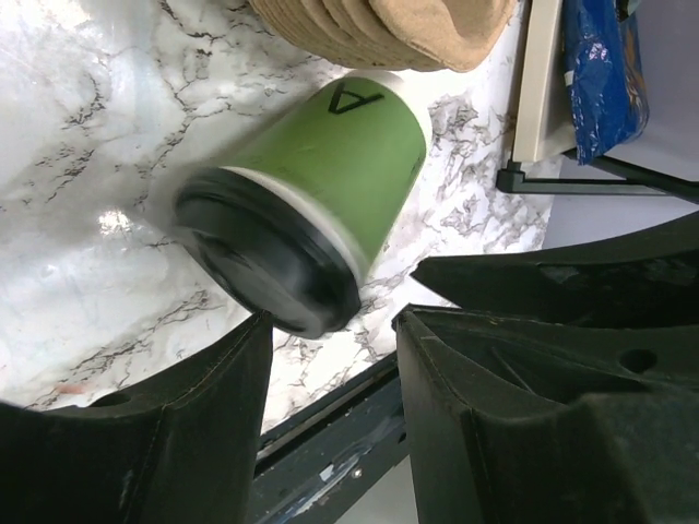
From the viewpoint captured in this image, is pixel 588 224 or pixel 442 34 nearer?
pixel 442 34

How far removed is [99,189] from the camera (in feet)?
0.55

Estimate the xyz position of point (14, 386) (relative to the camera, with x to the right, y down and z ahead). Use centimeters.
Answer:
(-13.1, 4.7, 16.4)

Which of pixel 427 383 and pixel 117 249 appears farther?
pixel 117 249

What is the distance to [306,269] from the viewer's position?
147 millimetres

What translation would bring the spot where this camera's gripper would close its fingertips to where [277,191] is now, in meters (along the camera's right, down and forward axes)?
(-0.020, -0.045, 0.001)

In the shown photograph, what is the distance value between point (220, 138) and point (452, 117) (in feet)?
0.71

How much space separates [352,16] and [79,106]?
10.3cm

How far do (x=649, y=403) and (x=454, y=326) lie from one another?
0.12m

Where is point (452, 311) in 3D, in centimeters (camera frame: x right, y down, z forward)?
(3.7, 1.6, 15.8)

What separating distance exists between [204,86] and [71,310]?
109 mm

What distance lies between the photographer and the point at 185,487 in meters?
0.07

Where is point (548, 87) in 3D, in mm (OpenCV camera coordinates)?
(183, -167, 394)

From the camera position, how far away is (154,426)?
0.06m

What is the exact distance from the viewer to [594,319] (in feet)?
0.54

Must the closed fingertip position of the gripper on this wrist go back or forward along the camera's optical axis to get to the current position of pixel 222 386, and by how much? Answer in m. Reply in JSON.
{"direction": "back", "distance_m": 0.058}

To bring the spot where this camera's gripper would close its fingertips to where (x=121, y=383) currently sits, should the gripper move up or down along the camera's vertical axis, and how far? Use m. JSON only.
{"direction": "down", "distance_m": 0.036}

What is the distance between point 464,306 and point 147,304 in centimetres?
14.4

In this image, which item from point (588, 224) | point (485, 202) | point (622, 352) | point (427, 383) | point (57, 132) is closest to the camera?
point (427, 383)

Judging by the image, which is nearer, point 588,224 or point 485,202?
point 485,202

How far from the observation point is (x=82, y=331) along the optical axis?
17.7 cm

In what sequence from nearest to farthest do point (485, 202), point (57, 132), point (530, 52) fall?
point (57, 132), point (530, 52), point (485, 202)

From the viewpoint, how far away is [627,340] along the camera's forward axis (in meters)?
0.13

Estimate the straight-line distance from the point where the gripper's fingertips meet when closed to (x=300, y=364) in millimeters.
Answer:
157

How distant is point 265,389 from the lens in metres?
0.13

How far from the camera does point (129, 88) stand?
0.535 ft

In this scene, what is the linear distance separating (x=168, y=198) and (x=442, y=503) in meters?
0.17
